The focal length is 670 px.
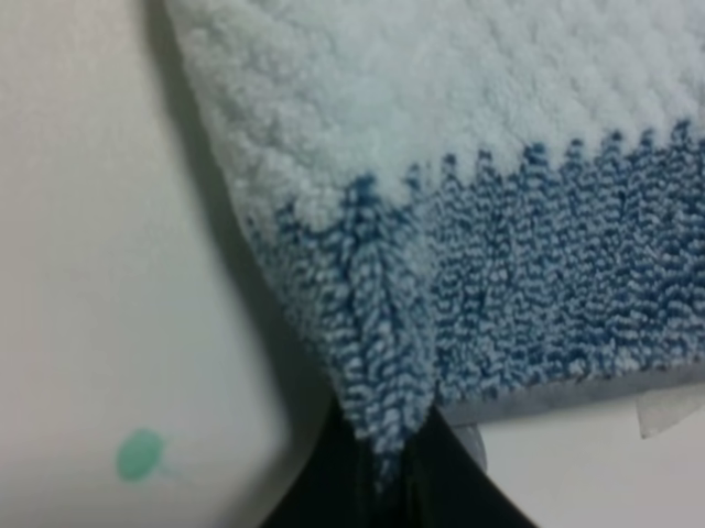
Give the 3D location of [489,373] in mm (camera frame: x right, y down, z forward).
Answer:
(23, 19, 116)

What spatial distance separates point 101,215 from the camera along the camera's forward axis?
3.88 inches

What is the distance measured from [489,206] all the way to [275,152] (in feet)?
0.123

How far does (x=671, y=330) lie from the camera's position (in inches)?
4.97

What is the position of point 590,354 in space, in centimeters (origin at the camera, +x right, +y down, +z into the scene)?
(4.3, 1.6, 12.1)

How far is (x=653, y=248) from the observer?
0.123 meters

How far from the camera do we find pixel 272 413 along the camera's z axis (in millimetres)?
114

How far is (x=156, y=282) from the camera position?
10.3 centimetres

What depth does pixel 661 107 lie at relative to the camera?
0.385 feet

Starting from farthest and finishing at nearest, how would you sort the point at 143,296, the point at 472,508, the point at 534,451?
1. the point at 534,451
2. the point at 143,296
3. the point at 472,508

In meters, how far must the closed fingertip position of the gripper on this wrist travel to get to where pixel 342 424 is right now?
0.023

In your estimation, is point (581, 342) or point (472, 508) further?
point (581, 342)

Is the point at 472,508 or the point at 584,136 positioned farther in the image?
the point at 584,136

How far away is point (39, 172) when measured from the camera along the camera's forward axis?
3.72 inches

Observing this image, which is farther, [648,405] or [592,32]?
[648,405]

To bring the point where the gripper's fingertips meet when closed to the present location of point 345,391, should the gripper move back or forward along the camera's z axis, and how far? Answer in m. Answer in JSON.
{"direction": "back", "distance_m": 0.025}

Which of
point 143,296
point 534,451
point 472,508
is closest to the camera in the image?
point 472,508

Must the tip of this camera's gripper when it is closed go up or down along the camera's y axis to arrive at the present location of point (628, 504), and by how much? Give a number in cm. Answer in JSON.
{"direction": "down", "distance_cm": 2.4}

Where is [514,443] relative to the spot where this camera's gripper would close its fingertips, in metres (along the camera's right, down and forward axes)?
(0.030, 0.006, 0.015)

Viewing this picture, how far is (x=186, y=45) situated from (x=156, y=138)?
0.014 meters

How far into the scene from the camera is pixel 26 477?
101 mm

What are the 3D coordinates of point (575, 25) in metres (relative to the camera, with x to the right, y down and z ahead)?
(0.036, -0.039, 0.111)

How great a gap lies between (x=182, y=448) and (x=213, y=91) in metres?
0.056

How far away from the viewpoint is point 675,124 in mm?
119

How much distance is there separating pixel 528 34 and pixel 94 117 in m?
0.068

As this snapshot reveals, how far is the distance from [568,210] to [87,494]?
9.0cm

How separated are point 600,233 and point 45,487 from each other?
0.325 ft
